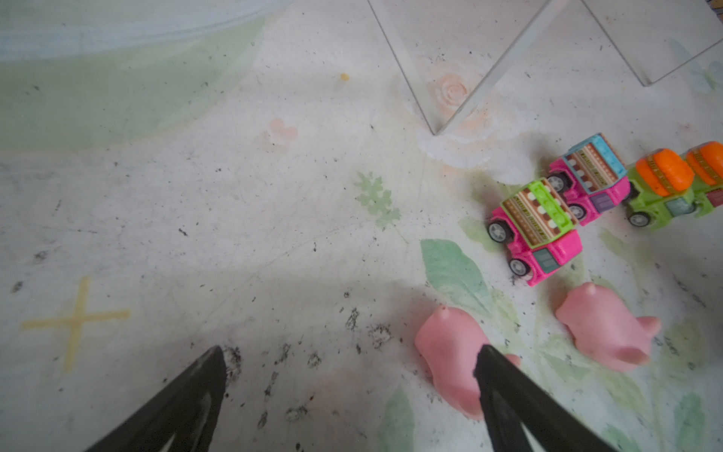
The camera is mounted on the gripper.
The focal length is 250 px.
[request] Sideways, where's the small pink plastic pig at <613, 336> compared to the fingertips?
[reply] right by 5.4 inches
[request] How far is the small pink plastic pig at <613, 336> in front of your fingers, counting only the gripper's forward direction?
[reply] 1.2 inches
